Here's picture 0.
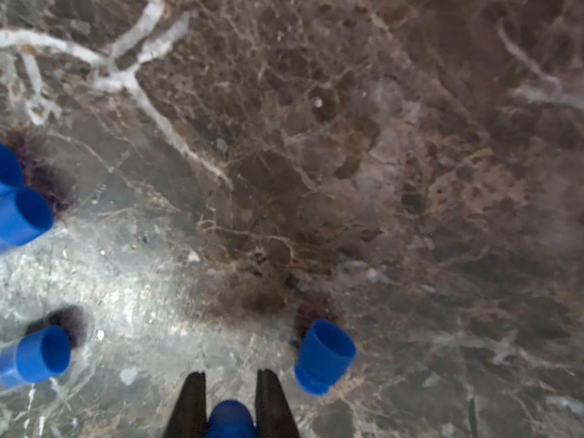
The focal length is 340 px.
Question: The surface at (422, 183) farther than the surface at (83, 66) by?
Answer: Estimated 2.5 centimetres.

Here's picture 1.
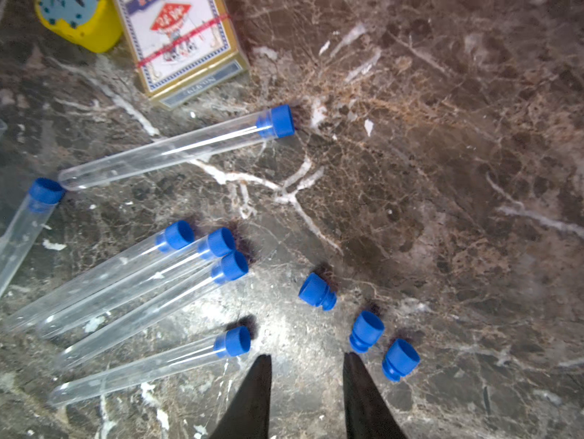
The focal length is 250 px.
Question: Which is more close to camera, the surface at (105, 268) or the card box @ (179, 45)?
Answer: The card box @ (179, 45) is closer.

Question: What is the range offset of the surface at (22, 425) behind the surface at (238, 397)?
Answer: 13.4 centimetres behind.

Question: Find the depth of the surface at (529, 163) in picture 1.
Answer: 12.8 centimetres, roughly.

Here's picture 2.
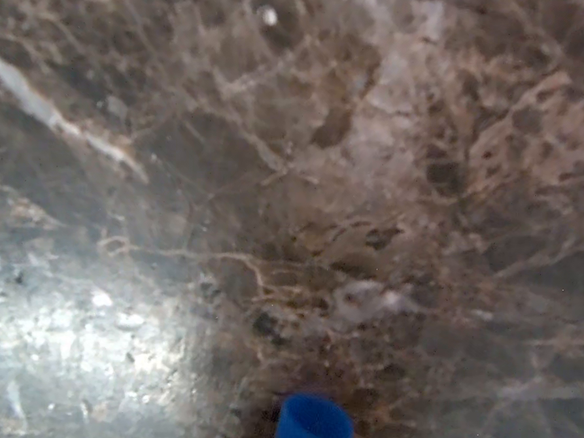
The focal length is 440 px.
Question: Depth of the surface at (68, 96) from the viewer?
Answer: Somewhere near 8.3 centimetres.

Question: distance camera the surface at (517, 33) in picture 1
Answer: The camera is 12.5 centimetres from the surface at (517, 33) in picture 1.

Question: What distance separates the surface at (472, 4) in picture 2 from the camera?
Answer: Depth: 7.9 centimetres.

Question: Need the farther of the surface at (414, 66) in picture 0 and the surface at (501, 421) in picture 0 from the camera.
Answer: It's the surface at (501, 421) in picture 0.

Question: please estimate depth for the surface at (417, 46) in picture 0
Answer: Around 10.6 centimetres.

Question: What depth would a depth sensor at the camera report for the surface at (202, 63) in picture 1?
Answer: 13.9 centimetres or so.

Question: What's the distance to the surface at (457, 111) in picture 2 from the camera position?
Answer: I'd say 8.3 centimetres.

